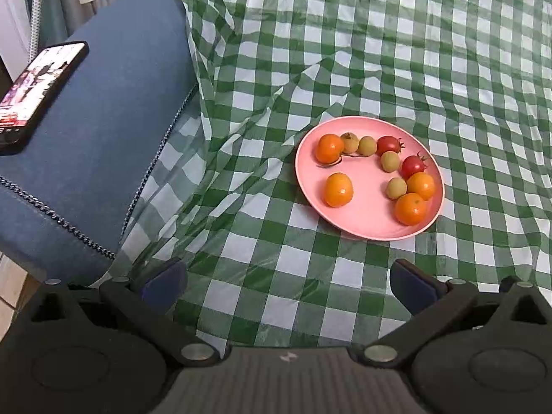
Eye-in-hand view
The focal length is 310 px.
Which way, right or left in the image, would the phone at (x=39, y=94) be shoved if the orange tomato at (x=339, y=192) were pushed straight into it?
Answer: left
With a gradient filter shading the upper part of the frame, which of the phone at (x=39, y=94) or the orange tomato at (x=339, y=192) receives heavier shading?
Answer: the phone
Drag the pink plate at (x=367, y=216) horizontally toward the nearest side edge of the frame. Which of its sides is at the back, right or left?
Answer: left
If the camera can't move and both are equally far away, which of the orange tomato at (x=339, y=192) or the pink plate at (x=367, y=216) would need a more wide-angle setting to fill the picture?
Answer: the pink plate
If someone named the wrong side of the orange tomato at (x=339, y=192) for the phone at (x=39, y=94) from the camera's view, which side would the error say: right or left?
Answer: right
